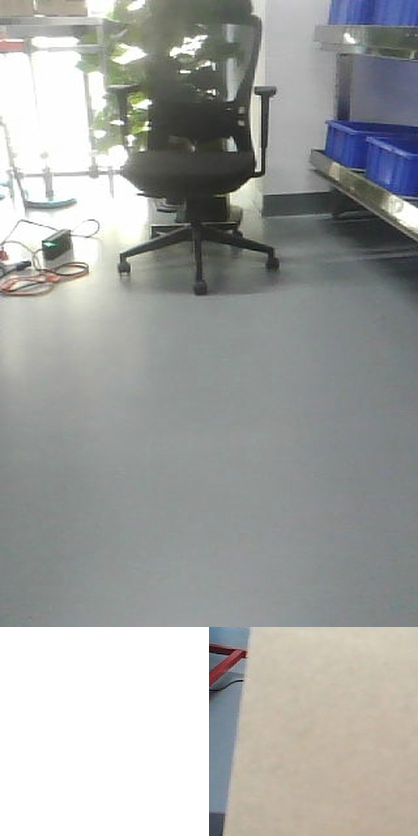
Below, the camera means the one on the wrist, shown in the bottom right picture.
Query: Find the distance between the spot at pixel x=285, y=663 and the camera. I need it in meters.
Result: 0.085 meters
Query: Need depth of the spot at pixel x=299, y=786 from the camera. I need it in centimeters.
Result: 8.3 centimeters
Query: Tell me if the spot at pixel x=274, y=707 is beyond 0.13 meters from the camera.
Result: no
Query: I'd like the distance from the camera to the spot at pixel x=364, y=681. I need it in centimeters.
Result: 8.4 centimeters
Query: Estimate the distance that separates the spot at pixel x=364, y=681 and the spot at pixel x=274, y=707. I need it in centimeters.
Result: 1.6 centimeters
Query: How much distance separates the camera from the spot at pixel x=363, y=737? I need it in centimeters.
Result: 8.3 centimeters
